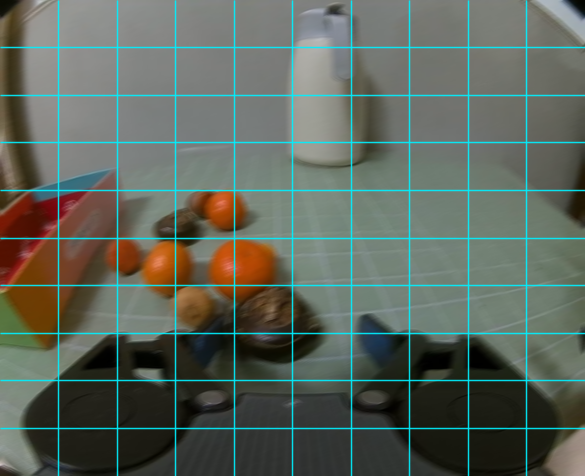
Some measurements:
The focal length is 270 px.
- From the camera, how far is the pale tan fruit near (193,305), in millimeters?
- 151 mm.
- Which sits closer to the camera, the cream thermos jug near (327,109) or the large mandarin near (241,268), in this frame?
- The large mandarin.
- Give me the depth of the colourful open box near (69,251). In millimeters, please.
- 182 mm.
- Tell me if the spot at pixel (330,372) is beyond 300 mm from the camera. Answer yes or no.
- No.
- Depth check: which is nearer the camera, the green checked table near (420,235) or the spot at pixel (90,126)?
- The green checked table near (420,235).
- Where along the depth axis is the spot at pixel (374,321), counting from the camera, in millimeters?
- 126 mm.
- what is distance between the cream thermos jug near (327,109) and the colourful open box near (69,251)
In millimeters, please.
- 370 mm.
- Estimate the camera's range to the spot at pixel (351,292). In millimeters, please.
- 188 mm.
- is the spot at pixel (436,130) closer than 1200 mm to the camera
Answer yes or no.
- Yes.
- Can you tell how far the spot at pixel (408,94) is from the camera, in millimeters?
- 454 mm.
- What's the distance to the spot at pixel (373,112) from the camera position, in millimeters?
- 479 mm.
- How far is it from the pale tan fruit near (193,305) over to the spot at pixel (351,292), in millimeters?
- 106 mm.
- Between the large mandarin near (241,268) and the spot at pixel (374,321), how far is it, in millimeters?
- 81 mm.
